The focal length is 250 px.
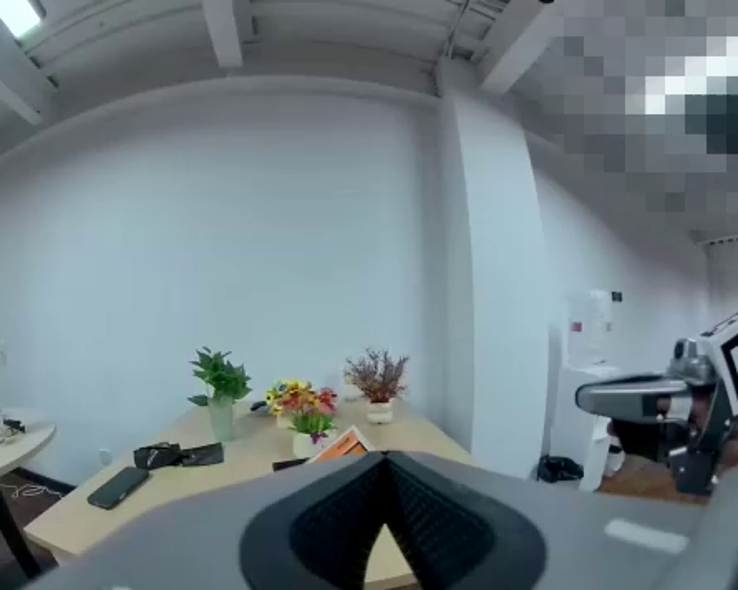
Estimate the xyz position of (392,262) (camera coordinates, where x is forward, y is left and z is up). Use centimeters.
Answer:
(140.1, -12.8, 18.2)

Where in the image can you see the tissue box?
(339, 444)

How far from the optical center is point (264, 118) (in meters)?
1.350

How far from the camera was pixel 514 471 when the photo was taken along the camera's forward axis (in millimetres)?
1102

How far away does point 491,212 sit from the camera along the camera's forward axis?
127.5cm

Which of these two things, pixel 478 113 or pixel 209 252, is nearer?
pixel 209 252

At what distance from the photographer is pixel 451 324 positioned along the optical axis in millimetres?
1367

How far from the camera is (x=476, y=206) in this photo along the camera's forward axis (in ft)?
4.153

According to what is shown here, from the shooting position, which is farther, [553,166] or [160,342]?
[553,166]

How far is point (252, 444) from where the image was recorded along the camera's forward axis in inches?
26.19

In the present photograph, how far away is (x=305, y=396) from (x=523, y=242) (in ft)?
4.454

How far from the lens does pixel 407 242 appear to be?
1.434 meters

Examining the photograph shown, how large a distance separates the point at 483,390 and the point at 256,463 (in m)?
1.066

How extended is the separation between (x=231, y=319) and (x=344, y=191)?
91.7 centimetres

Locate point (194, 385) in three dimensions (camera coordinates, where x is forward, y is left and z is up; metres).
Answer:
(1.134, 0.938, -0.451)

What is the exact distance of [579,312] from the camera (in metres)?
1.219

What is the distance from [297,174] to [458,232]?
947 mm

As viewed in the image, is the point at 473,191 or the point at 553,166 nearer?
the point at 473,191
